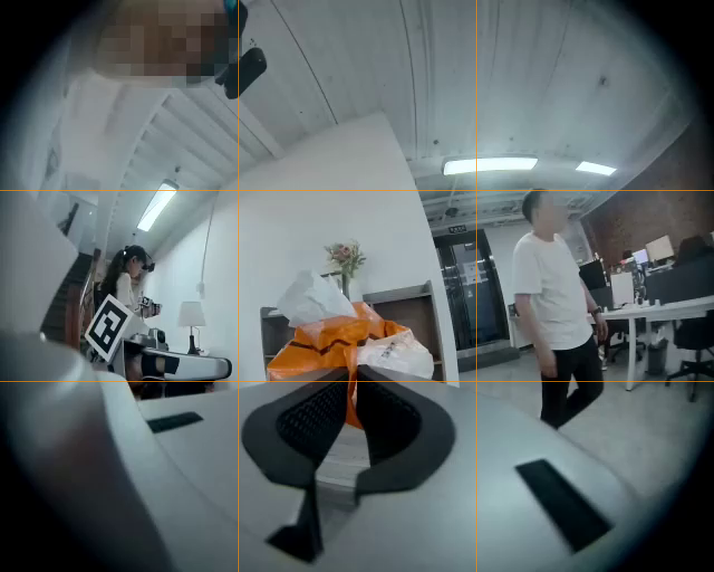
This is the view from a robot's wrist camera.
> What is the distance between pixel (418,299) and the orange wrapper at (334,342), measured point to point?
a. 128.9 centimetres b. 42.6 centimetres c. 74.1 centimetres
c
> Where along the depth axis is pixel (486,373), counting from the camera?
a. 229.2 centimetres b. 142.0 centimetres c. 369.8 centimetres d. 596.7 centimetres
a
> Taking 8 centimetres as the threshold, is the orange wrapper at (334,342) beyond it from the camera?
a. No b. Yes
b
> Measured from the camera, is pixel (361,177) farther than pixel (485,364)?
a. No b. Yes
a
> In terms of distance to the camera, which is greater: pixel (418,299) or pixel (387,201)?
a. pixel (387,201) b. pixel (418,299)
a
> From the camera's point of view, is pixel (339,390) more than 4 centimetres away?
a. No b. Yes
b
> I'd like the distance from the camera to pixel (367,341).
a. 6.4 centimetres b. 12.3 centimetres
b
